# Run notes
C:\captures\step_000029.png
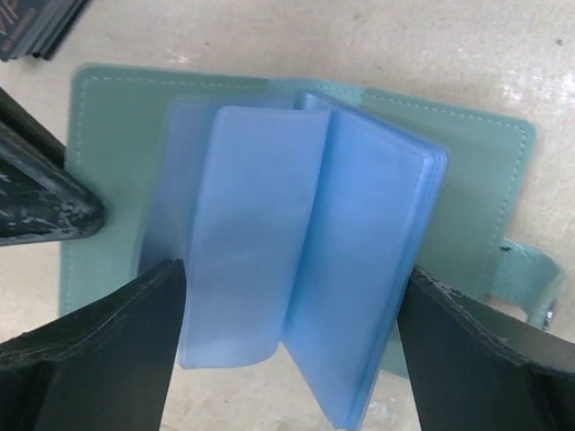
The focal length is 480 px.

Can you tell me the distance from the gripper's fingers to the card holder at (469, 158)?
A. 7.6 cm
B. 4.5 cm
A
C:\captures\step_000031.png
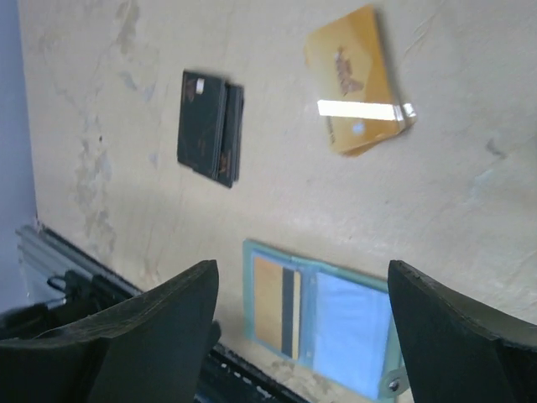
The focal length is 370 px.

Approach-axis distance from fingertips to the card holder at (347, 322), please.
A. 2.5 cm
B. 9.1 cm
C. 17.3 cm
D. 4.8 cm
D
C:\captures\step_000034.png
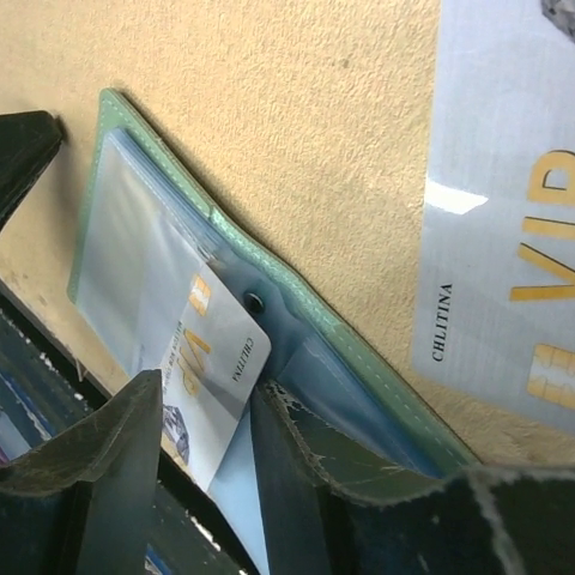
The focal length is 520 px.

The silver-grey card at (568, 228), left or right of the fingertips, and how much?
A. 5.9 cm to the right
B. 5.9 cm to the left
A
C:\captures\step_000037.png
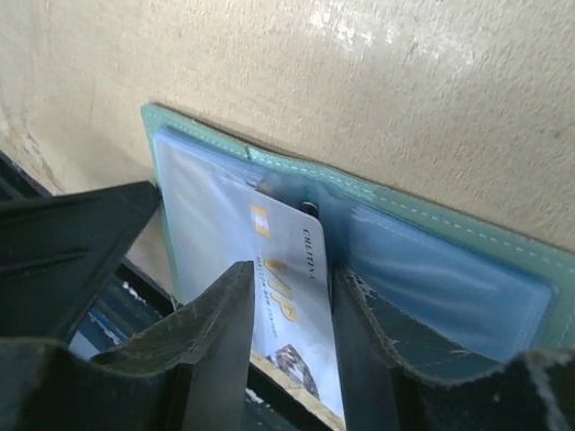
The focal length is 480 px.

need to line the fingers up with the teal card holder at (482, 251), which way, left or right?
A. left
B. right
B
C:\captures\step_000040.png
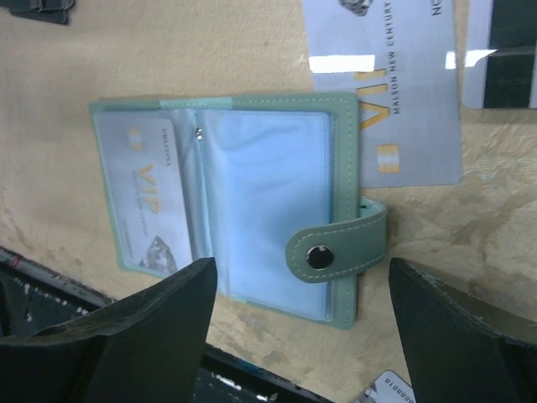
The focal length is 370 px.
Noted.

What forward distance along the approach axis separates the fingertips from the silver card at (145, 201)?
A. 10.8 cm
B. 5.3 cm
B
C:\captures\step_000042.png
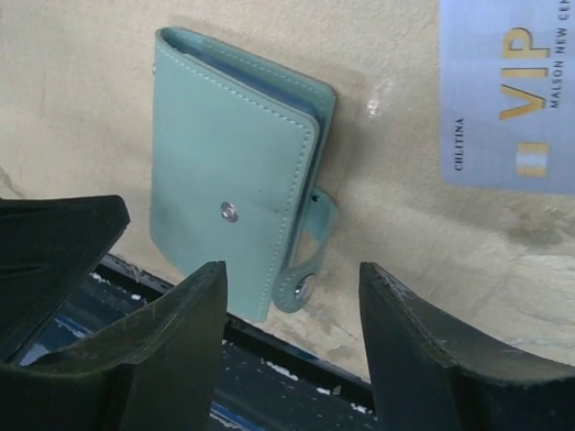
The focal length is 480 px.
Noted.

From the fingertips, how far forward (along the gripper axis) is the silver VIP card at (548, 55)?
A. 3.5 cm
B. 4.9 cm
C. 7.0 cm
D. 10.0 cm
A
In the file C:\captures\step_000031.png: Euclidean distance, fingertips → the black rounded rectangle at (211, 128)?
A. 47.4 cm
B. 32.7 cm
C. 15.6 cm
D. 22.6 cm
D
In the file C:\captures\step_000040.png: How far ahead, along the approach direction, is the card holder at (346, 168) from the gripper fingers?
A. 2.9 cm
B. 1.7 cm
A
